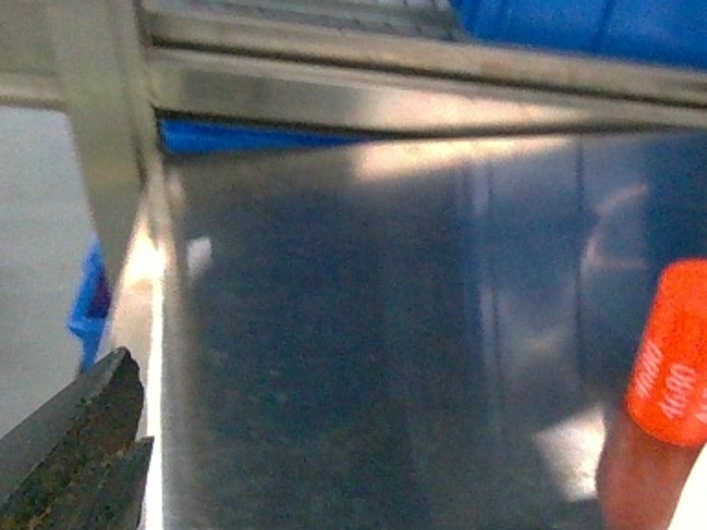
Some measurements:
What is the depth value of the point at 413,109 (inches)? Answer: 25 in
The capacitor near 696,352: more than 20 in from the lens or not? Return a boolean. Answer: false
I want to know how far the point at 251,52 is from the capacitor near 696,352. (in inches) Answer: 17 in
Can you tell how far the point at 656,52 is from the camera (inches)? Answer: 28 in
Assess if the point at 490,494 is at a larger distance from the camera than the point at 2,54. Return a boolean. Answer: false
